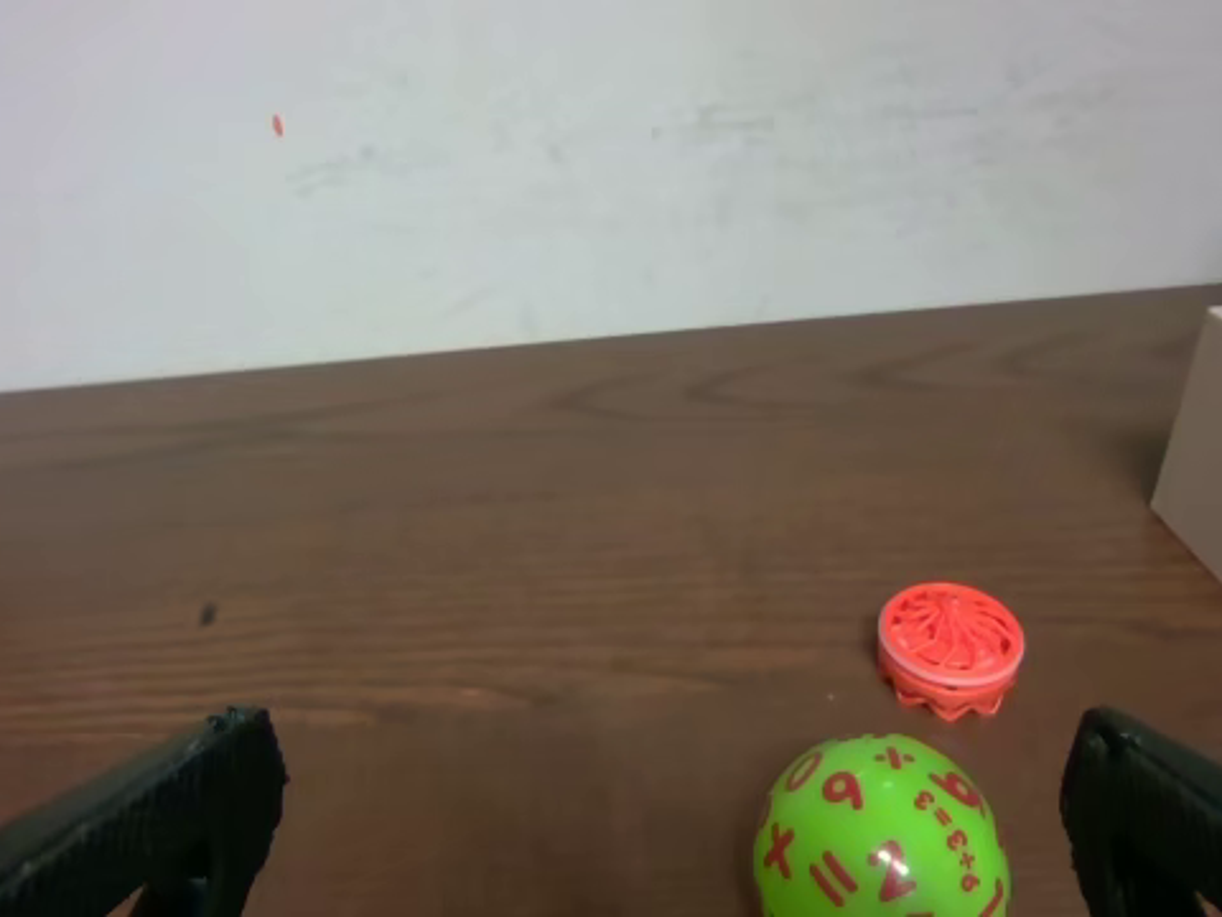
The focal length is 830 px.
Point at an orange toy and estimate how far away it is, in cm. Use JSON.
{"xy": [948, 632], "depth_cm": 30.4}
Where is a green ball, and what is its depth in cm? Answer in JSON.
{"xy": [874, 841], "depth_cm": 19.7}
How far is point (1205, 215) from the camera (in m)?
0.579
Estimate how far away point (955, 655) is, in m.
0.296
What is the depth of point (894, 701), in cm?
30.9
